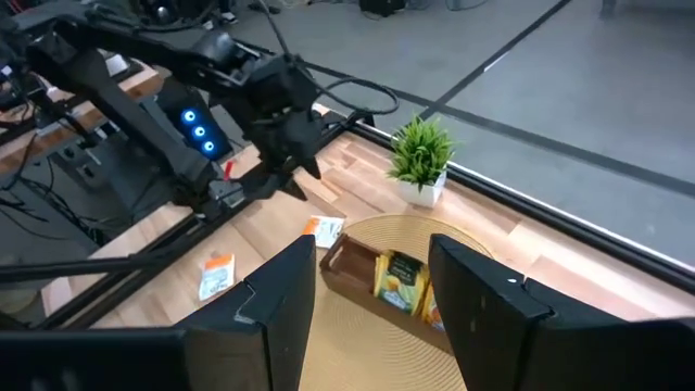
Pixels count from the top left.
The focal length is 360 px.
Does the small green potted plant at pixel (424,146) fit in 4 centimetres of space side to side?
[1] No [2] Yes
[1]

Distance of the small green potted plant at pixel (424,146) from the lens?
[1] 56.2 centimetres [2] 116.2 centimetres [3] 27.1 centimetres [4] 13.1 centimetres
[1]

